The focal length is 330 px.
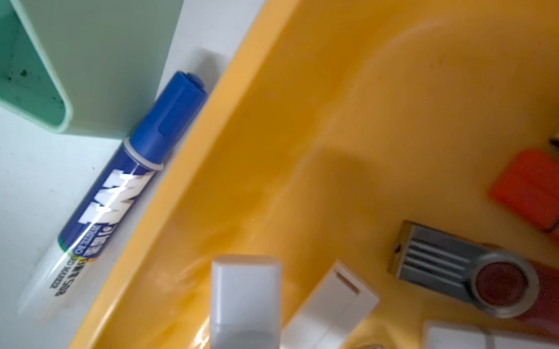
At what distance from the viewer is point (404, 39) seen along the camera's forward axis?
0.115m

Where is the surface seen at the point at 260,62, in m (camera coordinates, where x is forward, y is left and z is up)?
(0.069, 0.004, 0.022)

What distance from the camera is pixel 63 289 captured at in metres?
0.135

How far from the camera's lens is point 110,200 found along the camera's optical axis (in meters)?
0.122

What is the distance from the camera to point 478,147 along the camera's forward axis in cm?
11.4

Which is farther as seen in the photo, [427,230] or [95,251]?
[95,251]

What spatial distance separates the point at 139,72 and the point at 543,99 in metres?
0.132

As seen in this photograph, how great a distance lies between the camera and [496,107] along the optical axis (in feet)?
0.369

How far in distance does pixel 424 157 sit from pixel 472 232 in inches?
1.06

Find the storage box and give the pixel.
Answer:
[273,128]

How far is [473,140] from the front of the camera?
11.4 centimetres

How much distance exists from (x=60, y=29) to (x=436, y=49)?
0.371 feet

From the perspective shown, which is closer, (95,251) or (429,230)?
(429,230)

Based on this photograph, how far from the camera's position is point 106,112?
107 millimetres

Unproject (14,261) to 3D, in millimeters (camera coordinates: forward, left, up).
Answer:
(144, 134, -41)

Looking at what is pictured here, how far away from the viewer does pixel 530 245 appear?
0.113 meters

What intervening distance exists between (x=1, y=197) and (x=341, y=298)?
6.50 inches
